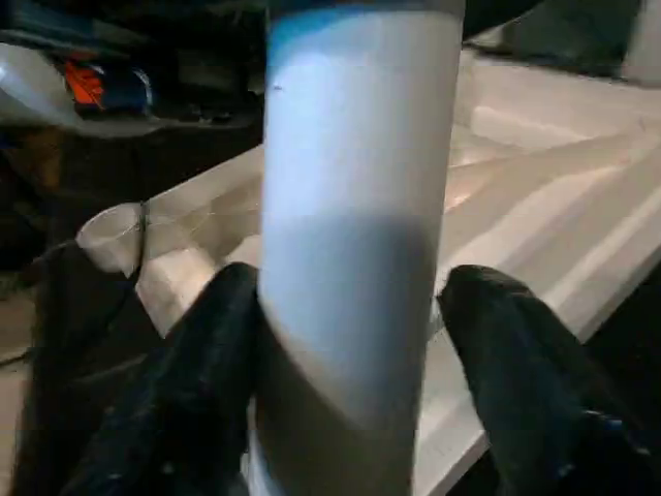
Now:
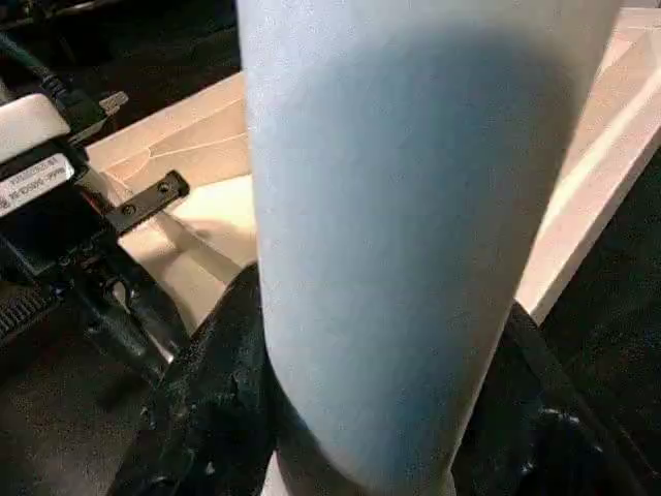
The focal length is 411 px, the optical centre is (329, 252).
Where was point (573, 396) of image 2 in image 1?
on the gripper
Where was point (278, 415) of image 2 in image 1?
on the gripper
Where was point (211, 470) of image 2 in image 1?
on the gripper
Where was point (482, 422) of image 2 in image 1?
on the gripper
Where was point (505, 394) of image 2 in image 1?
on the gripper
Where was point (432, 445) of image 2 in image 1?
on the gripper
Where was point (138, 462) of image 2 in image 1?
on the gripper
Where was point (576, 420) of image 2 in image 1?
on the gripper
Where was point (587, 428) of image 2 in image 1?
on the gripper
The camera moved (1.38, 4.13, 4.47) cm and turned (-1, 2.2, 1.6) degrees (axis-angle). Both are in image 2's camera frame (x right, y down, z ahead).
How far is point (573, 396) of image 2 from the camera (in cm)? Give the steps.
In image 1: it moves with the camera, so can't triangulate
Estimated depth: about 6.1 cm
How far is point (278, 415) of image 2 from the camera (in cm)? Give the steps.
In image 1: it moves with the camera, so can't triangulate
Estimated depth: about 7.5 cm
